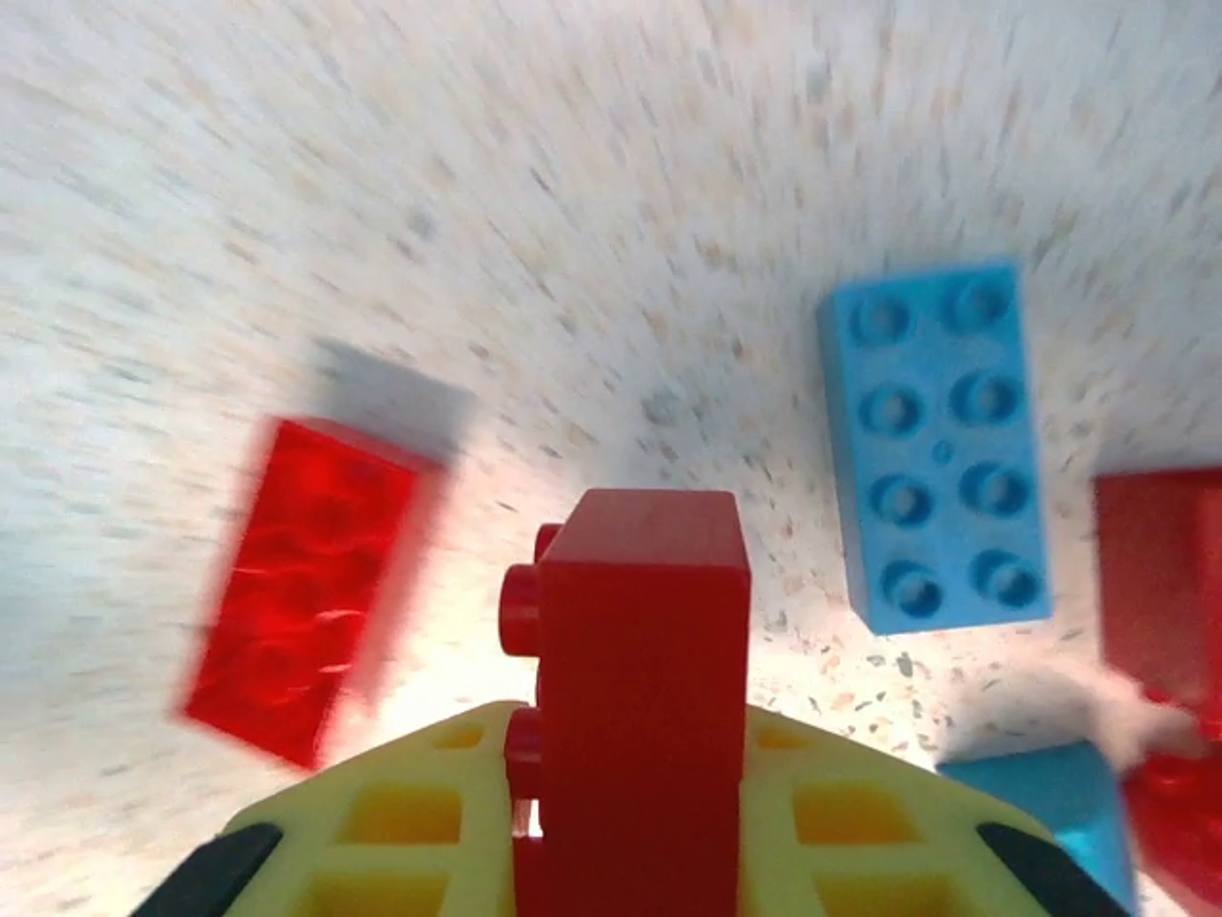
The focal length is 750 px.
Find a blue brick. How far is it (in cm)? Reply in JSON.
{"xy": [923, 352], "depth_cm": 13.0}
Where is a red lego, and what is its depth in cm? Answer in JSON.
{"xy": [631, 749], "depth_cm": 6.5}
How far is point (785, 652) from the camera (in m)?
0.15
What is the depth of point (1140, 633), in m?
0.14
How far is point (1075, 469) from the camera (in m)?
0.15
